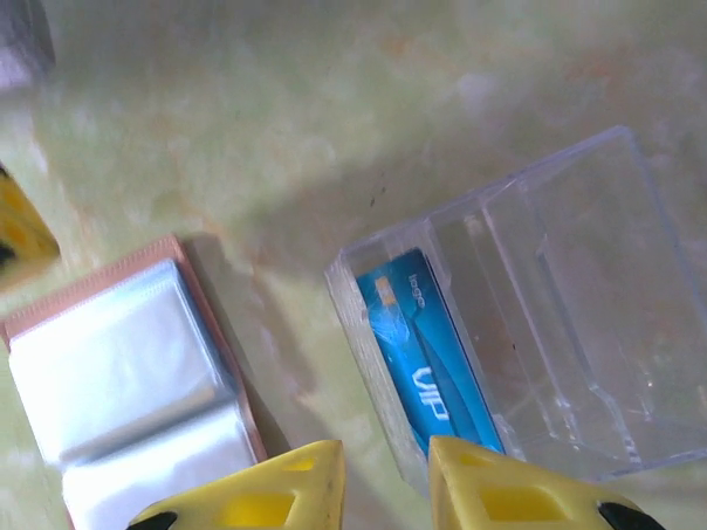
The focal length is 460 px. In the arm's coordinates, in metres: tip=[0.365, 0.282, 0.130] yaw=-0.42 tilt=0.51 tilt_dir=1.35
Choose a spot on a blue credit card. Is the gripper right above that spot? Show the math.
Blue credit card: pixel (428, 369)
Where the gripper would land: (409, 388)
Error right in the image ≈ 0.007 m
Error up in the image ≈ 0.008 m
Image right, in the arm's axes = (cos(yaw), sin(yaw)) = (cos(-0.42), sin(-0.42)) = (0.913, -0.408)
Image up, in the arm's axes = (-sin(yaw), cos(yaw)) = (0.408, 0.913)
Move = error right × image right + error up × image up = 0.007 × (0.913, -0.408) + 0.008 × (0.408, 0.913) = (0.010, 0.004) m
Goal = tip + move = (0.365, 0.282) + (0.010, 0.004) = (0.375, 0.286) m
Length of the move = √(0.010² + 0.004²) = 0.011 m
Lined up (within 0.02 m)? 0.011 < 0.02, so yes
